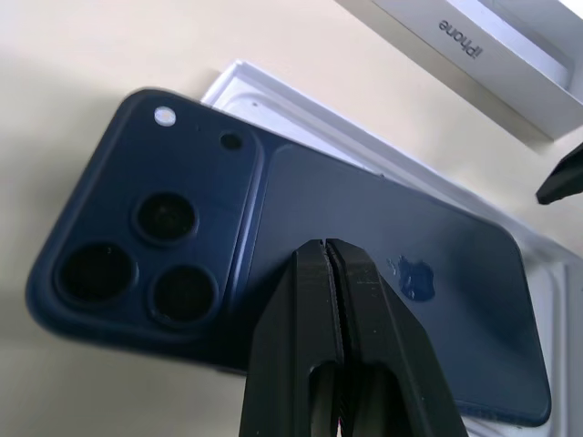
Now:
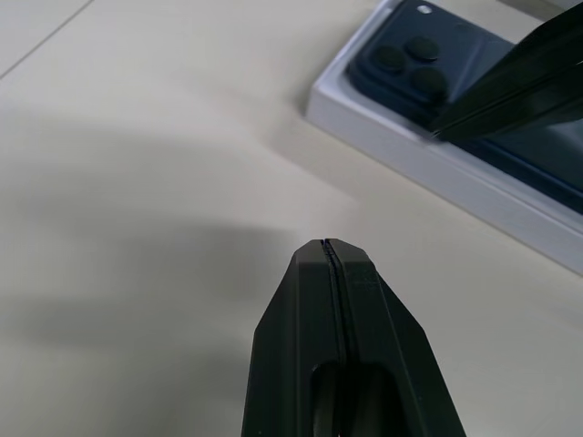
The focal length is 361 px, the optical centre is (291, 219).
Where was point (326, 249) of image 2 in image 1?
on the gripper
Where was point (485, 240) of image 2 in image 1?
hidden
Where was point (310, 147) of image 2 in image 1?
hidden
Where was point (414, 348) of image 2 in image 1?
on the gripper
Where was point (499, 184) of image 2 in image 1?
hidden
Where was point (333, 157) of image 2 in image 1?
hidden
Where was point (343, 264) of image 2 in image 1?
on the gripper
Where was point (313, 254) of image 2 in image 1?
on the gripper
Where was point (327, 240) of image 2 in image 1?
on the gripper
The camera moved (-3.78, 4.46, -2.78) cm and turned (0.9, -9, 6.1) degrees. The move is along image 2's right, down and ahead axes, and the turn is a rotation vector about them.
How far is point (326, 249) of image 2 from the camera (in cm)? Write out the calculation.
Same point in image 1: it moves with the camera, so can't triangulate
Depth: about 8.3 cm
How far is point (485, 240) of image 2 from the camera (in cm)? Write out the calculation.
Same point in image 1: hidden, so can't triangulate
Depth: about 14.3 cm
